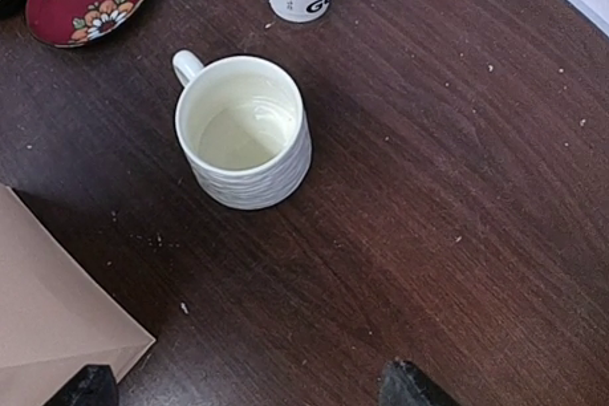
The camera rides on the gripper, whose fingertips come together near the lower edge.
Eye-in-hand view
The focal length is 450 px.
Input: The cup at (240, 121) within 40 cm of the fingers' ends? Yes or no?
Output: Yes.
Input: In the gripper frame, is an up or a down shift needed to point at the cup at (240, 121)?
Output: Down.
